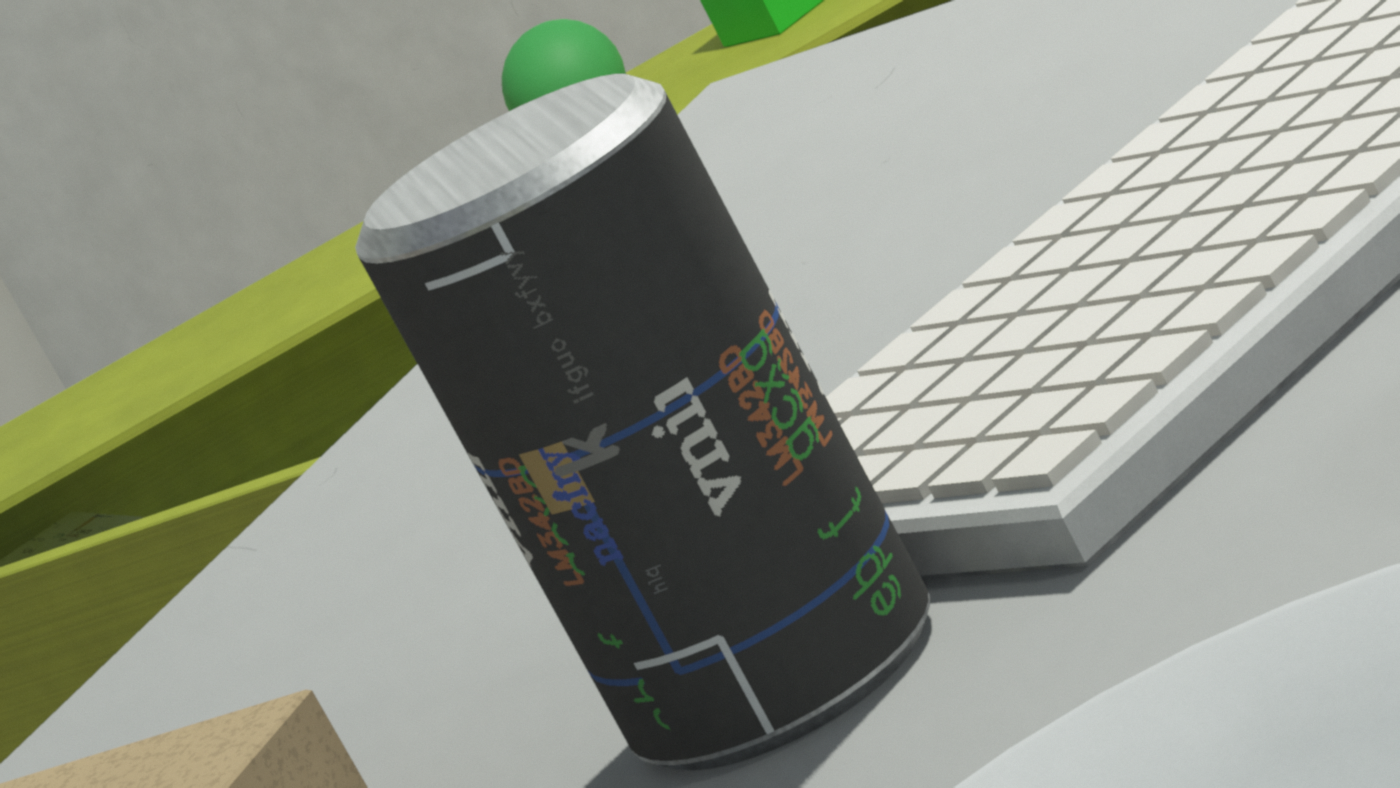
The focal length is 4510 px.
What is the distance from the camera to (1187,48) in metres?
1.165

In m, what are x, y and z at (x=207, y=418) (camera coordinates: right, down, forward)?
(-0.272, 0.014, 2.493)

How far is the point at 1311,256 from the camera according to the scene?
0.922m

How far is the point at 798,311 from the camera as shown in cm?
111.9

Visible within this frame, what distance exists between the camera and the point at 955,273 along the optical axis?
1.084m

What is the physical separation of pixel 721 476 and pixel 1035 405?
97 millimetres

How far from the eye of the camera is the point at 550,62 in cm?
237.1

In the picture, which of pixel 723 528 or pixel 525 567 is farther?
pixel 525 567

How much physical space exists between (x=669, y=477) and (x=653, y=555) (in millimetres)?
16

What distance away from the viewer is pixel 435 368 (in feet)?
2.778

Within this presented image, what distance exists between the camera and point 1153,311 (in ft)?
3.049

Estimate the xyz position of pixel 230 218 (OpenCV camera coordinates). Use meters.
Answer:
(-0.458, -0.171, 4.393)

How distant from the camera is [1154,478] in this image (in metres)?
0.877

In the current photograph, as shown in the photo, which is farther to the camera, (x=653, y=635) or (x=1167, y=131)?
(x=1167, y=131)

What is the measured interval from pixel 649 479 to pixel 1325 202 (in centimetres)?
18.2

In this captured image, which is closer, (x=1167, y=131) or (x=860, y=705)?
(x=860, y=705)

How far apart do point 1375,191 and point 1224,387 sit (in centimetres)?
7.2

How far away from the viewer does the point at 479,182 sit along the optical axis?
0.836 metres

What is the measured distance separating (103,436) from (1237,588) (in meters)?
1.565

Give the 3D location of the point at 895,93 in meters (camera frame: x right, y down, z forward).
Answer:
(0.055, -0.085, 1.269)

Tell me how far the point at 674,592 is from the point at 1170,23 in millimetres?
397
